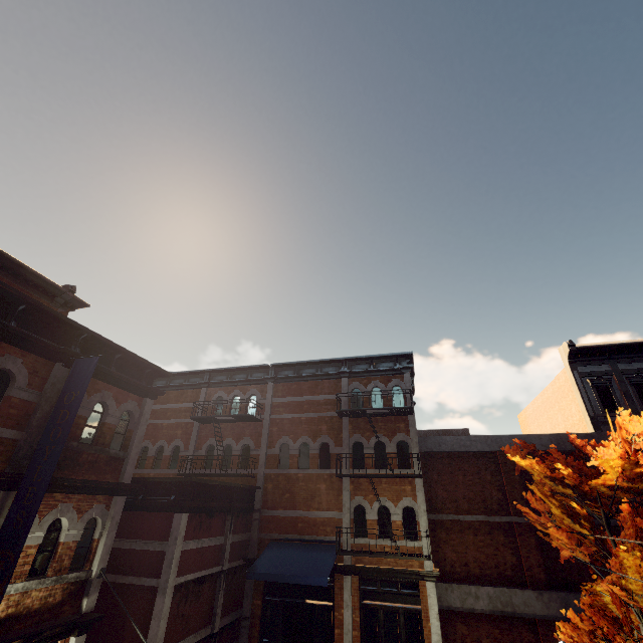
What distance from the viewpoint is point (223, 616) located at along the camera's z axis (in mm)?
11602

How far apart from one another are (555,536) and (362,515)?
7.27 meters

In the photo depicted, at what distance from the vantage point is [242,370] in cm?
1800

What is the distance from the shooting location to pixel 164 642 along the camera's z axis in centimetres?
897

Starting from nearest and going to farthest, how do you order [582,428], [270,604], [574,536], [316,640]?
[574,536] < [316,640] < [270,604] < [582,428]

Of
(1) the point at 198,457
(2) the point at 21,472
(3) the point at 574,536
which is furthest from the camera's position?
(1) the point at 198,457

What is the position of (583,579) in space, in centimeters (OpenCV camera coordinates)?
(1000, 984, 1228)

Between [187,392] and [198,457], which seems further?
[187,392]

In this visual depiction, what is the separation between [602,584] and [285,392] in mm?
12830

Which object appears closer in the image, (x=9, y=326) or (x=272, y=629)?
(x=9, y=326)

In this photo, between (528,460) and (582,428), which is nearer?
(528,460)

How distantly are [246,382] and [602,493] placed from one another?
14.6m

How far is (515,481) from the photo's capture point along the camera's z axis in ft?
46.5

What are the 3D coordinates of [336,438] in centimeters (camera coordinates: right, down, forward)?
(67, 541, 1487)

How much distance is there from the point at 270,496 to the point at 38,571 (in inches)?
335

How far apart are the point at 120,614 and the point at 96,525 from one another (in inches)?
117

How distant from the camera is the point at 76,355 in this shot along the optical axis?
8.17 m

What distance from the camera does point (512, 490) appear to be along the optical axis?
552 inches

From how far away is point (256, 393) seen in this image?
17.1 m

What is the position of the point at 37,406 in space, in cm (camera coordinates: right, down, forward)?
(-656, 196, 743)

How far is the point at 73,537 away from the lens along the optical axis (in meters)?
7.92

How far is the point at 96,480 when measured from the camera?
8445 mm

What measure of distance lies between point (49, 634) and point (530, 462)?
38.7 ft
